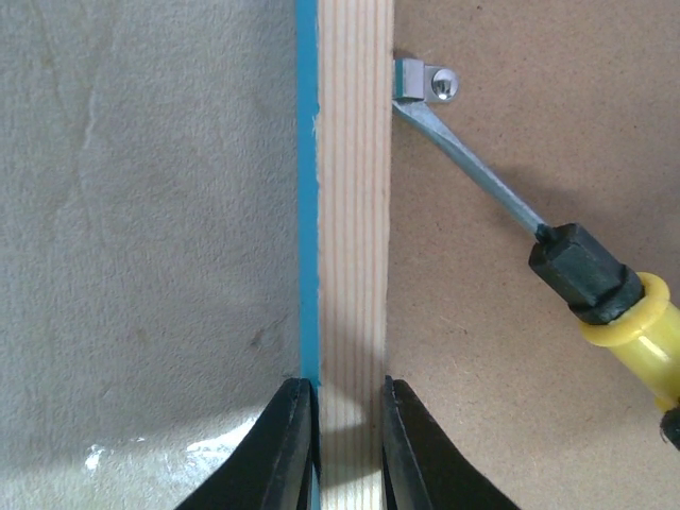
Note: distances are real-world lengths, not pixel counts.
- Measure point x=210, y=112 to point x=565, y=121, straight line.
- 3.4 inches
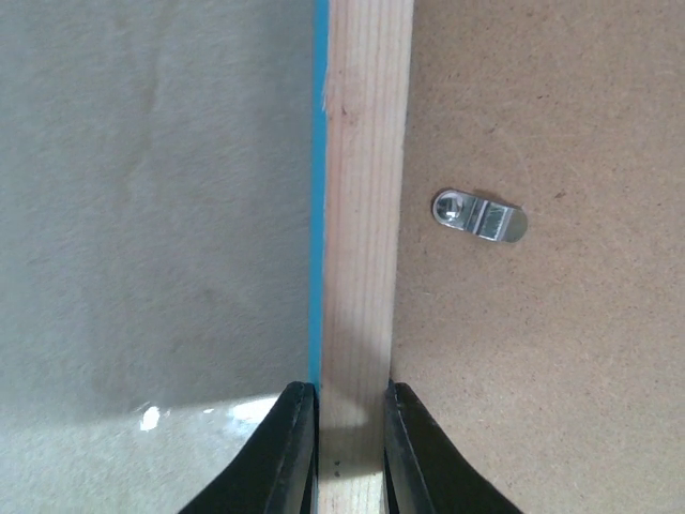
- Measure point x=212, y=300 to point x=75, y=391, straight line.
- 1.5 inches
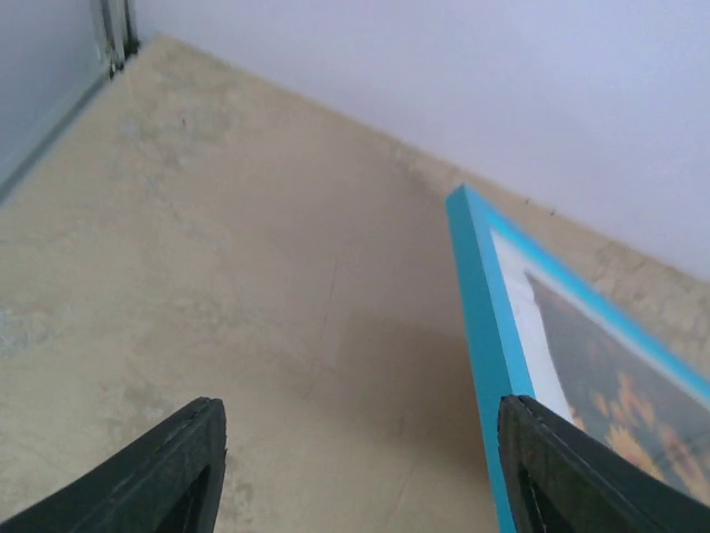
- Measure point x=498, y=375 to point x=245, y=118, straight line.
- 14.8 inches
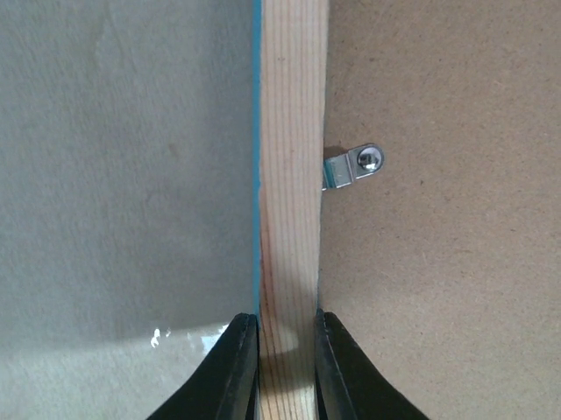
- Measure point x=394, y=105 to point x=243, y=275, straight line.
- 2.5 inches
